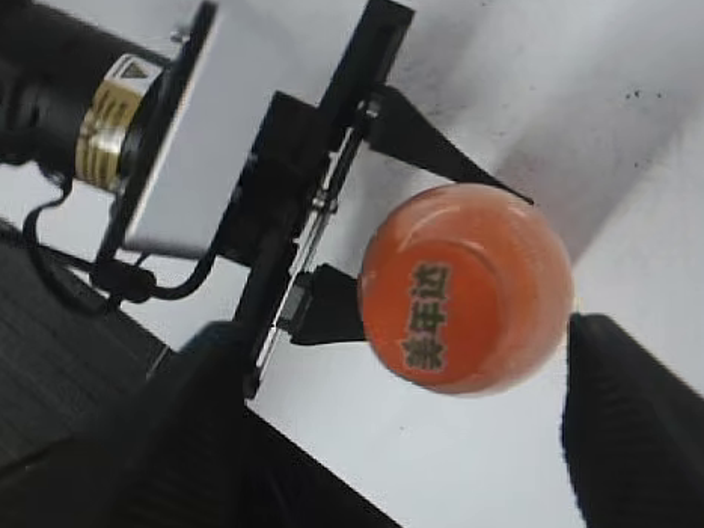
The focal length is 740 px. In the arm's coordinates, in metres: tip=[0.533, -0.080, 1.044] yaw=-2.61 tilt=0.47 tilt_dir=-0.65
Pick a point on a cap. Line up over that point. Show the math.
Cap: pixel (456, 293)
Where the gripper would land: (435, 342)
Error right in the image: about 0.005 m
Error up in the image: about 0.010 m
Image right, in the arm's axes = (cos(yaw), sin(yaw)) = (cos(-2.61), sin(-2.61)) = (-0.862, -0.507)
Image up, in the arm's axes = (-sin(yaw), cos(yaw)) = (0.507, -0.862)
Move = error right * image right + error up * image up = 0.005 * (-0.862, -0.507) + 0.010 * (0.507, -0.862) = (0.001, -0.011) m
Goal = tip + move = (0.533, -0.080) + (0.001, -0.011) = (0.534, -0.091) m
Length of the move = sqrt(0.001^2 + (-0.011)^2) = 0.011 m
Already lined up (within 0.02 m)? 0.011 < 0.02, so yes
